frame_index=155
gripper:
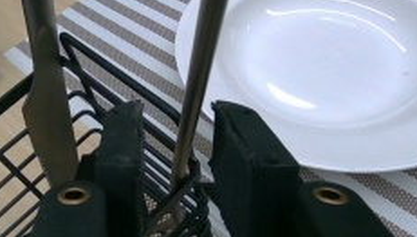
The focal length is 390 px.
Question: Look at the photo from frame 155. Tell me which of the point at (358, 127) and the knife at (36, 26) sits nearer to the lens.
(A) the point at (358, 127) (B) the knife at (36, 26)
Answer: (B)

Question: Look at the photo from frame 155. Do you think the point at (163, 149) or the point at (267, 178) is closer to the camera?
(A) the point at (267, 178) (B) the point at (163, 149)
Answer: (A)

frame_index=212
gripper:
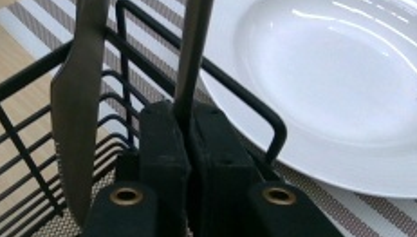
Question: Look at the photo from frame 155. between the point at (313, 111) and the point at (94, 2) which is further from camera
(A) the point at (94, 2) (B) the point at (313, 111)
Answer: (A)

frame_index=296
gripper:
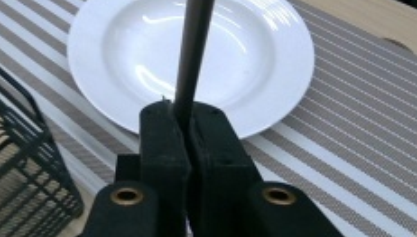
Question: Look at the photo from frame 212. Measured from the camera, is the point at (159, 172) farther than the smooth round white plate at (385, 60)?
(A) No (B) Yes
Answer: (A)

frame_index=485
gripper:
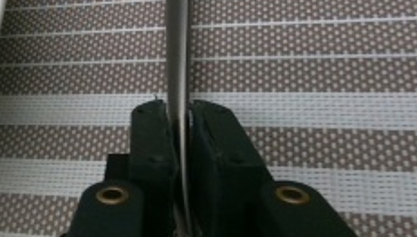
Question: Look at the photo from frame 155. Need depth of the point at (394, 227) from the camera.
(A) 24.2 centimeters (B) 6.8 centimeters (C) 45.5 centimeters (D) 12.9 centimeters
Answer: (A)

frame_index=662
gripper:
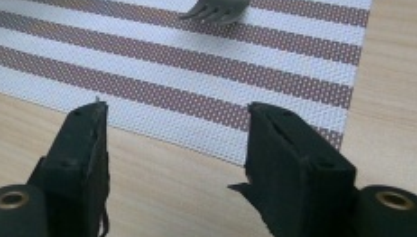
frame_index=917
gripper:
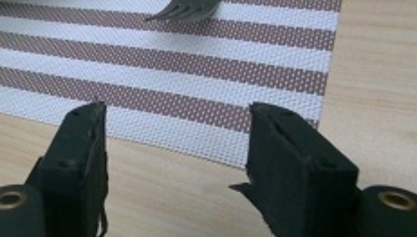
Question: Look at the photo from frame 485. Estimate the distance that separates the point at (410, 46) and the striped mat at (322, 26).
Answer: 2.5 centimeters

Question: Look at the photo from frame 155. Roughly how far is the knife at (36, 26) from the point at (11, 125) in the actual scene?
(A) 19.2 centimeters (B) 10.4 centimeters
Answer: (A)

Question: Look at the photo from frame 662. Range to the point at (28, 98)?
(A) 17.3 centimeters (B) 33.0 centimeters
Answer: (A)

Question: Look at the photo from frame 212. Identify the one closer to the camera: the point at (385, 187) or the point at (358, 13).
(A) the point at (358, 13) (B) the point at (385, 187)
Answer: (B)

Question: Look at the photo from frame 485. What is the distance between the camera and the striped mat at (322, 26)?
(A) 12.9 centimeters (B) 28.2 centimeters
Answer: (A)

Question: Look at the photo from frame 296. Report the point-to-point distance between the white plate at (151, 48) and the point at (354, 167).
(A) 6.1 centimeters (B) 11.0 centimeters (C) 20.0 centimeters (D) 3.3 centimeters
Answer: (C)

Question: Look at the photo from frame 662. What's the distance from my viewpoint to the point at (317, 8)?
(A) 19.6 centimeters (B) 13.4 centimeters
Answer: (A)

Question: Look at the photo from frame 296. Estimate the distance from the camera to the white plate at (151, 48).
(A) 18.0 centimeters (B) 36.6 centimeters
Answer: (B)

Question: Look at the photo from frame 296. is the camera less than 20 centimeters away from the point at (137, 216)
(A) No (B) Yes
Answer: (B)

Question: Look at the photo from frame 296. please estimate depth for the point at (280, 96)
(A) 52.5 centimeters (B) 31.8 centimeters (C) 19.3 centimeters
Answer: (B)

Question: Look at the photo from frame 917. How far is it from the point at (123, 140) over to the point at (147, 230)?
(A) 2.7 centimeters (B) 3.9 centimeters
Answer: (B)

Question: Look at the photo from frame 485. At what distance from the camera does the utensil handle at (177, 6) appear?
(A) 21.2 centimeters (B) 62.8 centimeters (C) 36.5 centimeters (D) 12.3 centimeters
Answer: (D)

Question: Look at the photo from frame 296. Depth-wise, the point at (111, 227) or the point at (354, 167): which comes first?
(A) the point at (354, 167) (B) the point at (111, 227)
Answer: (B)

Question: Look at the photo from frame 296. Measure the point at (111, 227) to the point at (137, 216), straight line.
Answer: 0.5 centimeters

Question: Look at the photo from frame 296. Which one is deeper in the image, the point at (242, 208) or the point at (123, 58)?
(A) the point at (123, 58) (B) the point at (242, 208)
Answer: (A)

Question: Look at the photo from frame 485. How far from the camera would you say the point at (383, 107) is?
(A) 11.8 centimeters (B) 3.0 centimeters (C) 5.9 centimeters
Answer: (A)

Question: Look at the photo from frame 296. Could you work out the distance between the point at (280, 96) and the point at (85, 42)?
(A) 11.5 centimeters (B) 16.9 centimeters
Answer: (B)

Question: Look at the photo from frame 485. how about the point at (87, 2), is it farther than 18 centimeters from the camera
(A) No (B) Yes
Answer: (A)

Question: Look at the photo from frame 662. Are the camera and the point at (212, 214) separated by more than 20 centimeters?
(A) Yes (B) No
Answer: (B)

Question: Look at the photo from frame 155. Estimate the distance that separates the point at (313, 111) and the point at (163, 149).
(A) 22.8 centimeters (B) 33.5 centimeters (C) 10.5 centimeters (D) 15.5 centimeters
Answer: (C)

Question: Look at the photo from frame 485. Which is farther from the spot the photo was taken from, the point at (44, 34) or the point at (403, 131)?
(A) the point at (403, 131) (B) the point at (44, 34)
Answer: (B)

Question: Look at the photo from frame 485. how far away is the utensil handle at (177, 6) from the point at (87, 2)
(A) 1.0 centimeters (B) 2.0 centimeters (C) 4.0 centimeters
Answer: (C)

